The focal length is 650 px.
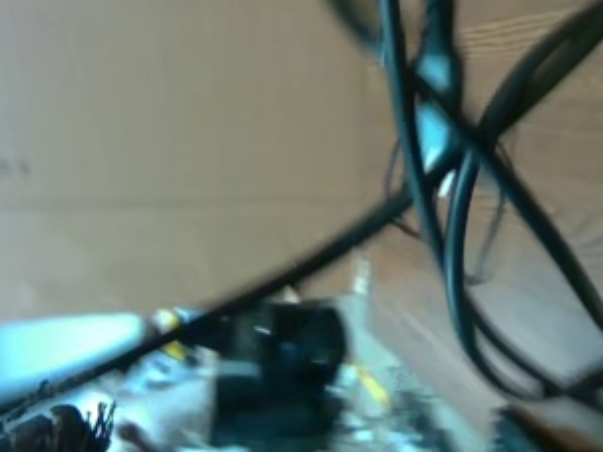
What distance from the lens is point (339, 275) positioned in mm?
986

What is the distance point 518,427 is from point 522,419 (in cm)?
1.5

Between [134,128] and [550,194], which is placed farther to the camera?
[134,128]

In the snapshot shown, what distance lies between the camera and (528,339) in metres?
0.569

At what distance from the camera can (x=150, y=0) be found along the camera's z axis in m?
0.842

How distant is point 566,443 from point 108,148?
2.097 ft

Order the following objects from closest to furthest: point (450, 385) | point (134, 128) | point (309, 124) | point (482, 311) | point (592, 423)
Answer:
point (592, 423) → point (482, 311) → point (450, 385) → point (134, 128) → point (309, 124)

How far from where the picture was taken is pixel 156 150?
88.1 centimetres

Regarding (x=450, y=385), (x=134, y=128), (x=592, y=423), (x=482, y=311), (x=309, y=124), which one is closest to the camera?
(x=592, y=423)

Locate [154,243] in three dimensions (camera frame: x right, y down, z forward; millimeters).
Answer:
(-187, 23, 904)

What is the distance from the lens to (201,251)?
92.3 centimetres

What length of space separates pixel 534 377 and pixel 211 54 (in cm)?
57.8

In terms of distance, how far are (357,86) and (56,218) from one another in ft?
1.409

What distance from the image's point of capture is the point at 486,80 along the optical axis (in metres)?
0.608

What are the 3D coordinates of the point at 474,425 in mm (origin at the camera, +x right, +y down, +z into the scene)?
(187, 215, 681)

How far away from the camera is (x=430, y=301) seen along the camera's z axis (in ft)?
2.532

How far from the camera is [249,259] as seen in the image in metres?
0.944

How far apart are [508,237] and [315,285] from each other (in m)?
0.430

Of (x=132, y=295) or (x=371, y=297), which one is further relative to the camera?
(x=371, y=297)

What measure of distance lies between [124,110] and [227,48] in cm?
15.2

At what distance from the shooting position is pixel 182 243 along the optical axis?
91.5 centimetres

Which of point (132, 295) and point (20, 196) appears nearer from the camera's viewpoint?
point (20, 196)

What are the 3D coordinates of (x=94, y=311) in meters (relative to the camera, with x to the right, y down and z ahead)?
(-0.259, 0.110, 0.901)
